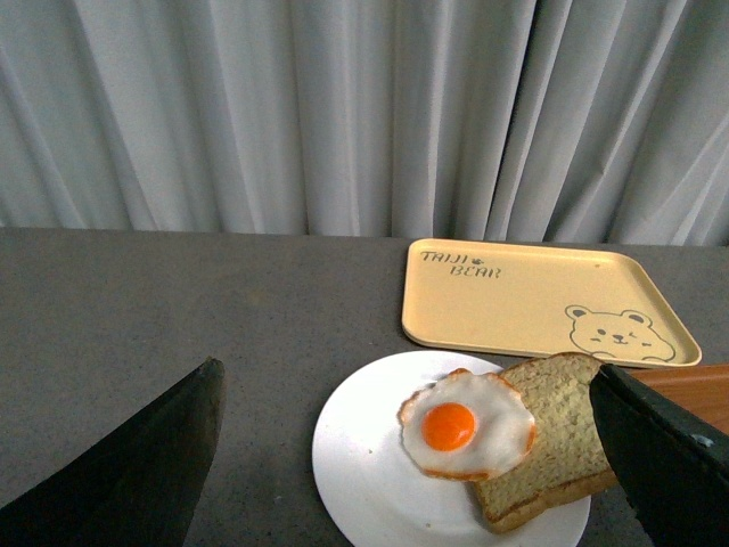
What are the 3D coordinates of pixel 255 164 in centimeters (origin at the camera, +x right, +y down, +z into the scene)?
(-15.4, -16.4, 64.7)

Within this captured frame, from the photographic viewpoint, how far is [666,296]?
0.564 m

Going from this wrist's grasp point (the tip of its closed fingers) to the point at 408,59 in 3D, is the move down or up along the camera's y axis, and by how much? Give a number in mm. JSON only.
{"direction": "up", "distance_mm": 289}

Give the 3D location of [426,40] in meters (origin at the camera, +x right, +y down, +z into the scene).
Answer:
(0.073, -0.279, 0.526)

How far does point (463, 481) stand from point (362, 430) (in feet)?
0.284

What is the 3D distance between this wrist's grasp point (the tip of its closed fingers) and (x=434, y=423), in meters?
0.273

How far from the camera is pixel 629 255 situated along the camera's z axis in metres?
0.646

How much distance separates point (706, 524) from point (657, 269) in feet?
2.137

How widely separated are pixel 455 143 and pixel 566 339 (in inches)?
11.99

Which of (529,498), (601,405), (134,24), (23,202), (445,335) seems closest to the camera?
(601,405)

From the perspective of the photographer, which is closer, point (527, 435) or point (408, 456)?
point (527, 435)

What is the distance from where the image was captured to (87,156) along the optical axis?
0.661 metres

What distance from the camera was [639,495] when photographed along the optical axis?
3.30 inches

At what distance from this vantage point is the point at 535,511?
28.9cm

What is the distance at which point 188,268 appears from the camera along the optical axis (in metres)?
0.629

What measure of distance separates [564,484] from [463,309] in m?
0.266

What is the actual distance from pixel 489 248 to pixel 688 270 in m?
0.270

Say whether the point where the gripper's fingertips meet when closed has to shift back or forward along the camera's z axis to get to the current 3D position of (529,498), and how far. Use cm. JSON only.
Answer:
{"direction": "forward", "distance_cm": 18.4}

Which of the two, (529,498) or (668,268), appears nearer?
(529,498)

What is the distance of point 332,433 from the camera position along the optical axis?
35.5 centimetres

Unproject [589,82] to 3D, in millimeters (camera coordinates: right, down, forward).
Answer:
(269, -236, 538)

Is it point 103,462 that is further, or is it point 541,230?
point 541,230

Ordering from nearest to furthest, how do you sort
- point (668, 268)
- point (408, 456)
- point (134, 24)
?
point (408, 456) → point (134, 24) → point (668, 268)

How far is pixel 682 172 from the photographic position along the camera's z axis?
0.604 m

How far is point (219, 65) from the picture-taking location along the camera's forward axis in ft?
1.802

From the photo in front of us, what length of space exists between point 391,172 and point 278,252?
201 millimetres

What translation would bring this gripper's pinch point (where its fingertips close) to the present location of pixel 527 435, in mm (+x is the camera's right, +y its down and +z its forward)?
(103, 85, 206)
